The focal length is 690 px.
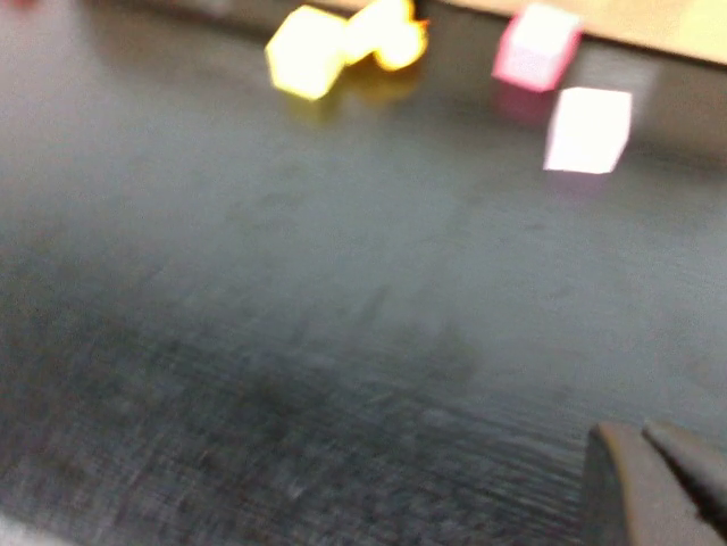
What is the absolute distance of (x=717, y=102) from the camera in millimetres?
485

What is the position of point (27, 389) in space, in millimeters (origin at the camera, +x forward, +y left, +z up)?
(407, 195, -59)

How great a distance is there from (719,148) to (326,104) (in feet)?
0.885

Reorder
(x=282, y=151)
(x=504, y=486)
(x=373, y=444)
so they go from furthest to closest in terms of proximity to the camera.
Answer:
(x=282, y=151) > (x=373, y=444) > (x=504, y=486)

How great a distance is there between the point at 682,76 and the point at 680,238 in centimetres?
13.3

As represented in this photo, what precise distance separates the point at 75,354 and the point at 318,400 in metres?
0.149

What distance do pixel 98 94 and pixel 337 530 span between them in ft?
1.128

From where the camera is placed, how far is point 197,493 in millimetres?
378

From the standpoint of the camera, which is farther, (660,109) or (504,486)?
(660,109)

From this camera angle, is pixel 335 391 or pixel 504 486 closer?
pixel 504 486

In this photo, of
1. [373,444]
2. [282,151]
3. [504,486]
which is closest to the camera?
[504,486]

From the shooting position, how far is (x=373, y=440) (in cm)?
38.7

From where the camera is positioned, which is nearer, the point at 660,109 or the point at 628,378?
the point at 628,378

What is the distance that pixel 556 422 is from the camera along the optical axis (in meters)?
0.390

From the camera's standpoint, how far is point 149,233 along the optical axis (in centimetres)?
44.9

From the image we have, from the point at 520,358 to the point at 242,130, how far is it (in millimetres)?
245

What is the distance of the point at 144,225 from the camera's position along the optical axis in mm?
451

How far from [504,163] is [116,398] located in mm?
289

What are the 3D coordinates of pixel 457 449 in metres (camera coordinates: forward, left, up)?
(0.383, -0.053, -0.090)

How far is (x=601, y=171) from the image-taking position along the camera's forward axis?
459 mm

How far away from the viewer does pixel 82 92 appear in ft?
1.629

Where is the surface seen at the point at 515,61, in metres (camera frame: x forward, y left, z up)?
(0.485, -0.108, 0.158)

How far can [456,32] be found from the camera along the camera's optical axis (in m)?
0.517
